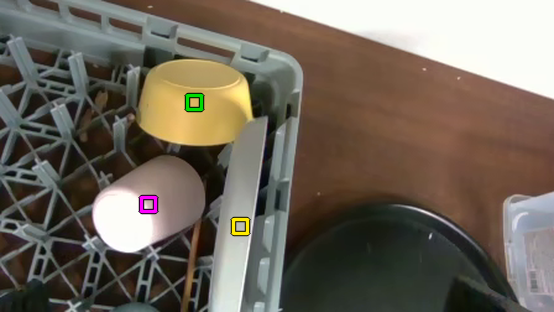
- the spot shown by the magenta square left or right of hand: left
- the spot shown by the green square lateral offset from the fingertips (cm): 5.1 left
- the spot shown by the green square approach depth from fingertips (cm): 27.9
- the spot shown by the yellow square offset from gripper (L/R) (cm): 0.6 left
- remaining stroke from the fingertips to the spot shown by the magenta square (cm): 21.0
